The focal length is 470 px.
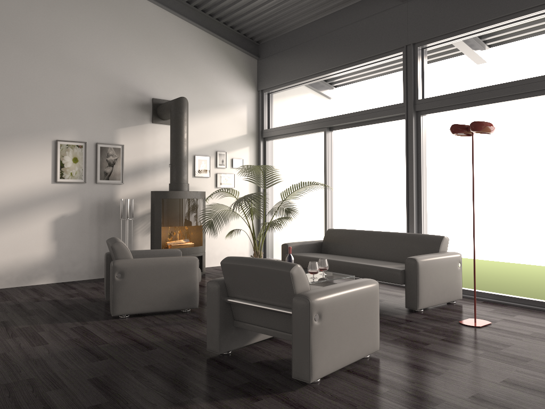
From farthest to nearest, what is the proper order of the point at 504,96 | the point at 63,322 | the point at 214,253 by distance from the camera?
1. the point at 214,253
2. the point at 504,96
3. the point at 63,322

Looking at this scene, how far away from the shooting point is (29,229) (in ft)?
20.2

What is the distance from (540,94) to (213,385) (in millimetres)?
4243

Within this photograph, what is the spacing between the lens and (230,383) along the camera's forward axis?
2.86m

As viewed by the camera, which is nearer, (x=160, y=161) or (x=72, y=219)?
(x=72, y=219)

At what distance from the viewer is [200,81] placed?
25.5ft

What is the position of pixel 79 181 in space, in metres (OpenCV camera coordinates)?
(-2.68, -0.07, 6.54)

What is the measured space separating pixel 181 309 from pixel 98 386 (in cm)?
182

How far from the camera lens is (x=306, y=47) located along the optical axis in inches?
294

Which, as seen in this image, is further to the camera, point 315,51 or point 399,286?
point 315,51

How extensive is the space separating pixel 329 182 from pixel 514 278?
2.93 meters

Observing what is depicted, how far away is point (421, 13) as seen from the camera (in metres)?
5.83

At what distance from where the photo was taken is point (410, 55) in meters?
5.98

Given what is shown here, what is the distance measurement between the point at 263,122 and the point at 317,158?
5.11 feet

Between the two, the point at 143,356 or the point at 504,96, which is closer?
the point at 143,356

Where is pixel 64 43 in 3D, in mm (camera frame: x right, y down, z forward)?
(-2856, -1954, 6482)

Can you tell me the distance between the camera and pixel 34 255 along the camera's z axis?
6.18 metres

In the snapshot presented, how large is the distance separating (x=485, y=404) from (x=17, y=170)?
19.2 ft

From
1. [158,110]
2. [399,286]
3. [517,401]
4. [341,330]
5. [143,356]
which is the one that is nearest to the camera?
[517,401]

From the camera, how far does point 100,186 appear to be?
674 centimetres

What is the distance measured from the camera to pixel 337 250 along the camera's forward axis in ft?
20.4

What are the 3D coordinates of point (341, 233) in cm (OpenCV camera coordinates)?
(92, 63, 629)

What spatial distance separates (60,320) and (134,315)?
656mm
